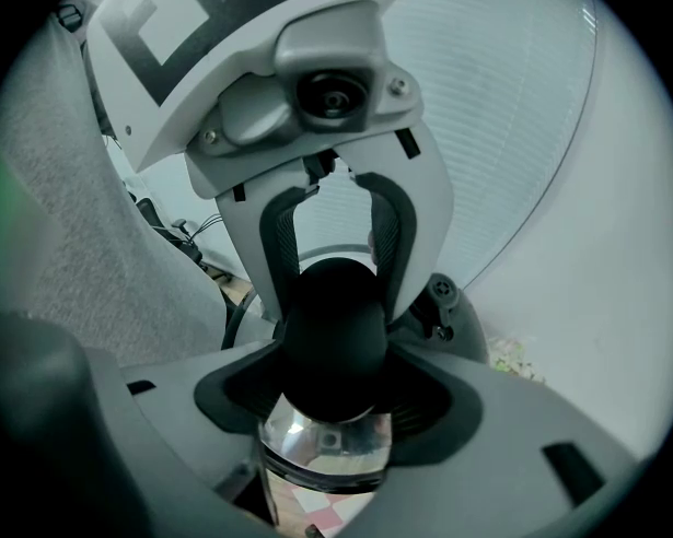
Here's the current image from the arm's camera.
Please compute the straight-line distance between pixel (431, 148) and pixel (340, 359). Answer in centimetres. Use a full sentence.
Going straight from pixel (431, 148) to pixel (340, 359) covers 11.0 centimetres.
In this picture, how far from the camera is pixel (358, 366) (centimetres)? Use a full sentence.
The range from the camera to pixel (358, 366) is 7.2 centimetres.
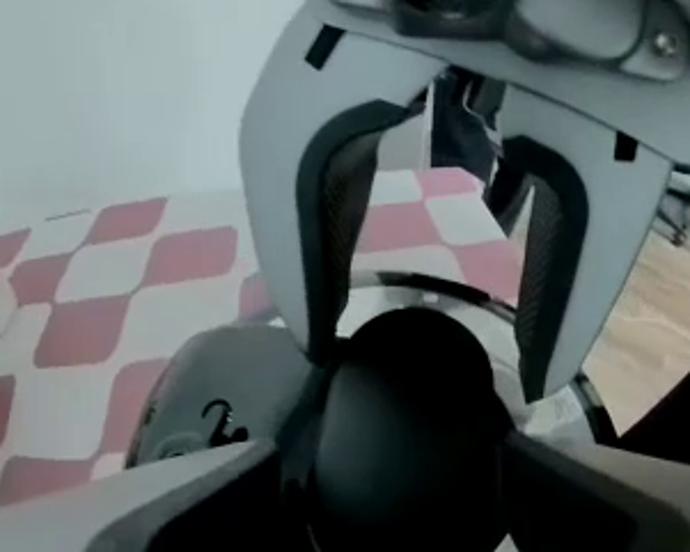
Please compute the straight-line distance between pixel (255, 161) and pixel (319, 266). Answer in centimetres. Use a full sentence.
Going straight from pixel (255, 161) to pixel (319, 266) covers 3.9 centimetres.
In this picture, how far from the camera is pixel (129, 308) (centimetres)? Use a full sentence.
The range from the camera to pixel (129, 308) is 25.3 centimetres.
